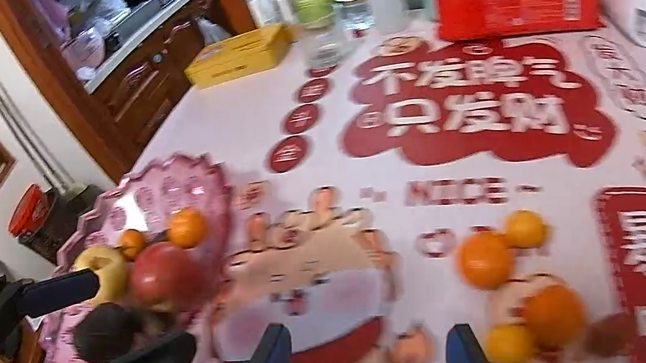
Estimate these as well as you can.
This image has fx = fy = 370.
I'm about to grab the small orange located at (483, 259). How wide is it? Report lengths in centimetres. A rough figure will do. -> 4 cm
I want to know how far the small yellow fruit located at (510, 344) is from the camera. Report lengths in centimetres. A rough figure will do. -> 22 cm
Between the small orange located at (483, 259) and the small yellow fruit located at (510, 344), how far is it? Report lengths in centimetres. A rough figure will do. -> 7 cm
